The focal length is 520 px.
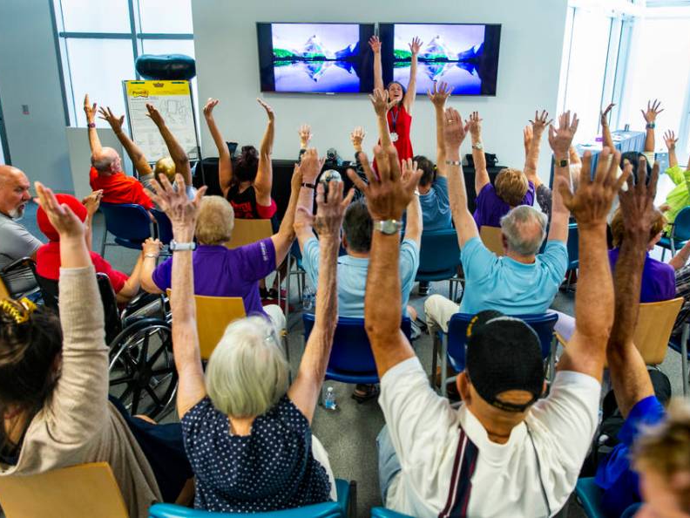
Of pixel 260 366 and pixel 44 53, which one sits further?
pixel 44 53

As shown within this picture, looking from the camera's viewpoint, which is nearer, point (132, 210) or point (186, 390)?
point (186, 390)

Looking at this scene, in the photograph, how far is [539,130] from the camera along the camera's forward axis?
3640 mm

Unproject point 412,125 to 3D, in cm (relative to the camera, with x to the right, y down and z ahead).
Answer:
(93, -183, 707)

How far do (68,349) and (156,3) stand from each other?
8294 millimetres

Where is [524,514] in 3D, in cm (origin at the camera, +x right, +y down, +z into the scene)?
(42, 60, 119)

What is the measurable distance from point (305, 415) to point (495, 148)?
626 centimetres

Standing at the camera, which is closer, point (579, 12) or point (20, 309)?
point (20, 309)

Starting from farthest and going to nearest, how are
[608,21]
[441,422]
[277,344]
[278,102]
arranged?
[608,21] → [278,102] → [277,344] → [441,422]

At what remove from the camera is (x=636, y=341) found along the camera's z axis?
2.63 m

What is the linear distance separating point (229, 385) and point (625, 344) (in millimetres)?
1117

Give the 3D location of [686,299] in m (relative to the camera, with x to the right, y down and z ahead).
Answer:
(1.94, 0.23, 2.85)

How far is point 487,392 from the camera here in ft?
3.64

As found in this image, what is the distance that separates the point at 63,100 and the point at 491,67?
6.61 metres

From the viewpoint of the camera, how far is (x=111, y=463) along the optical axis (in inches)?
63.9

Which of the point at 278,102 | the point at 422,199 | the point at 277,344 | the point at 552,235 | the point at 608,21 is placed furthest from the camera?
the point at 608,21

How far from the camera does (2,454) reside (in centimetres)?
145

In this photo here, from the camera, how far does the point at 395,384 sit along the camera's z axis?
4.27ft

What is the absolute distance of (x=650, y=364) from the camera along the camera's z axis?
2.75 meters

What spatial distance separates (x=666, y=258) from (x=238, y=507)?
20.0ft

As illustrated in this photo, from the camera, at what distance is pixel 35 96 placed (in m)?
8.39

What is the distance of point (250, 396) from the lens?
1.33 meters

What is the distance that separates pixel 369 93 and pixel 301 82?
0.94m
